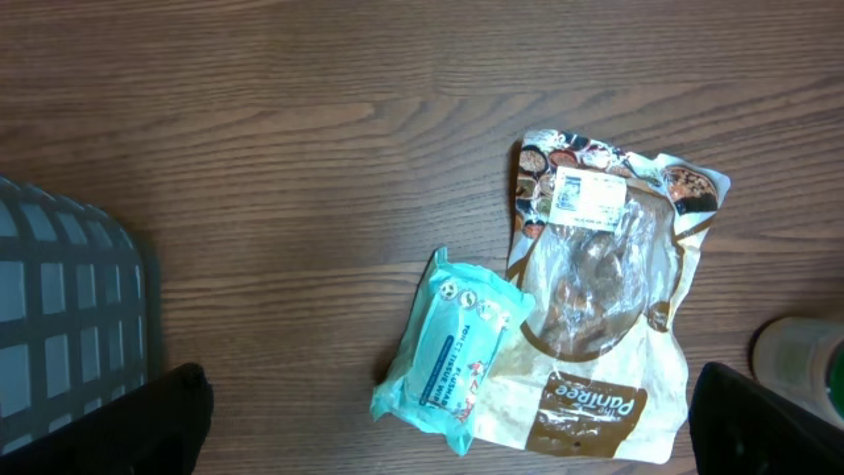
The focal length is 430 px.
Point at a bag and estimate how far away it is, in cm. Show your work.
Position in the image: (470, 310)
Edge pixels: (417, 426), (487, 271)
Span in pixels = sqrt((487 - 417)^2 + (426 - 271)^2) = 170 px
True span: about 11.6 cm
Depth = focal length * true span / span in pixels = 430 * 11.6 / 170 = 29.3 cm
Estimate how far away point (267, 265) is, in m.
0.316
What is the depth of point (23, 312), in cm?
17.9
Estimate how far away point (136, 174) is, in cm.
31.6
